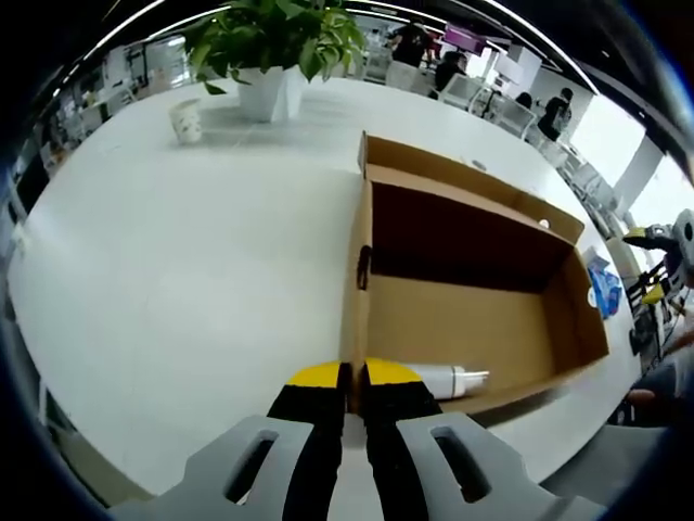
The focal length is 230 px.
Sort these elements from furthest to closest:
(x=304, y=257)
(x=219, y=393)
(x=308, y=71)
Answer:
1. (x=308, y=71)
2. (x=304, y=257)
3. (x=219, y=393)

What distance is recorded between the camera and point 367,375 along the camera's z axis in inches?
3.59

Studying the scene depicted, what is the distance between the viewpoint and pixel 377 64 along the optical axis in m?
2.046

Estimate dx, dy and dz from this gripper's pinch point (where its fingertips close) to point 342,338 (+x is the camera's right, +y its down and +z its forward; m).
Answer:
(-0.008, 0.017, 0.064)

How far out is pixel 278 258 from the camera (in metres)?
0.221

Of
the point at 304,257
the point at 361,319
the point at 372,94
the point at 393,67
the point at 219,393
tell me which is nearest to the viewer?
the point at 361,319

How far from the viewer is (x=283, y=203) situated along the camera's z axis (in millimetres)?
265

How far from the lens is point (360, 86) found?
0.672 meters

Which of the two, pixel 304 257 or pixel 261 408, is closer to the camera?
pixel 261 408

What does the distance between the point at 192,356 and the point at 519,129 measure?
11.807ft

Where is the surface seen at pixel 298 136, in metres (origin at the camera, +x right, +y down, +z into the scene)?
(-0.102, -0.224, 0.368)

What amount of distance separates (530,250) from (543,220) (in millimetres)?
116

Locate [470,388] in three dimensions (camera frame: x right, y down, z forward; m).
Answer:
(0.098, 0.109, 0.154)

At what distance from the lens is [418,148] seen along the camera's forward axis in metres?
0.274

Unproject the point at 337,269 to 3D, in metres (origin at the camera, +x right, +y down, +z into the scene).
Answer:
(-0.016, 0.010, 0.226)

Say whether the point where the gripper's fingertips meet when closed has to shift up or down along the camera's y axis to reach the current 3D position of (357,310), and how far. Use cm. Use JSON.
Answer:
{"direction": "up", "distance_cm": 2.4}

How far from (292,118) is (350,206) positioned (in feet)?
0.978

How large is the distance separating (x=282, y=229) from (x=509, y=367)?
29.3 centimetres

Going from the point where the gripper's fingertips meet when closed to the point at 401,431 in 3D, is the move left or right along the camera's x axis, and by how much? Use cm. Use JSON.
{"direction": "right", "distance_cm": 1.7}

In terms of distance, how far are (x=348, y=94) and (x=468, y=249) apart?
62.5cm

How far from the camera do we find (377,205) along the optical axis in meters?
0.176

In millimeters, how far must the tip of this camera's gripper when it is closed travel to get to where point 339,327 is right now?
70

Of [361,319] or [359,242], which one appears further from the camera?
[359,242]

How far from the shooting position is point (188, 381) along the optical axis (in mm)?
138

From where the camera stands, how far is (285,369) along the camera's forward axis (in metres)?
0.165

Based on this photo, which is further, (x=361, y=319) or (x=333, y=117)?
(x=333, y=117)

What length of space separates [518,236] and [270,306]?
25.1 centimetres
